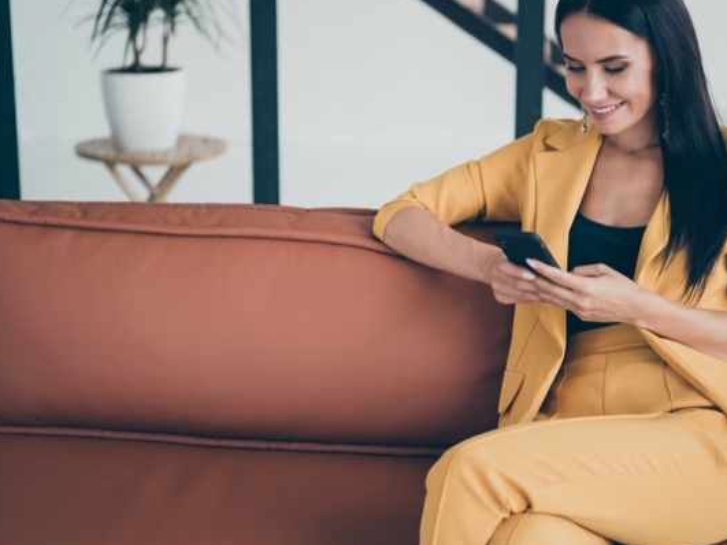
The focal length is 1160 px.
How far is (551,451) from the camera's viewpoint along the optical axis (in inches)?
62.1

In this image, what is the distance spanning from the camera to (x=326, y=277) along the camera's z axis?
1.99m

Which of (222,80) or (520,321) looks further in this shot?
(222,80)

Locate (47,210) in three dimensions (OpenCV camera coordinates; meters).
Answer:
(-0.57, -0.11, 2.11)

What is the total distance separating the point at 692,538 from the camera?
5.26ft

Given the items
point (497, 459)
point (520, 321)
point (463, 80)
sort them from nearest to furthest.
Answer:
point (497, 459) < point (520, 321) < point (463, 80)

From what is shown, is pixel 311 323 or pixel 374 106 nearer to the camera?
pixel 311 323

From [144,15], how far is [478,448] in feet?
8.77

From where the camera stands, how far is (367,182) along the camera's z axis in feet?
13.0

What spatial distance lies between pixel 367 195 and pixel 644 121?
2115 mm

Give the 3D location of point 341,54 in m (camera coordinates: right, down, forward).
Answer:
(-0.07, -0.73, 3.87)

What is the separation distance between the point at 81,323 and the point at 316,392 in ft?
1.38

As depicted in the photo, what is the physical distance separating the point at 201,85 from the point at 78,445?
2166 millimetres

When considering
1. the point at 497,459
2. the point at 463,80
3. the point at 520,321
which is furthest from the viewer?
the point at 463,80

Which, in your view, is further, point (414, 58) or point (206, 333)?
point (414, 58)

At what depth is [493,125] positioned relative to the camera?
3.84 m

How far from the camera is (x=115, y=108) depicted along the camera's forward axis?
152 inches

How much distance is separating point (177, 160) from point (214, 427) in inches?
73.1

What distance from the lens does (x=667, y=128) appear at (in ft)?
5.93

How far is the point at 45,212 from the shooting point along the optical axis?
210cm

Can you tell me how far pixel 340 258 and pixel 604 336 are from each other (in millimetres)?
477

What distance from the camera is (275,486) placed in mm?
1829

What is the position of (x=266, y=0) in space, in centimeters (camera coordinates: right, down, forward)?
(-32, -90, 385)
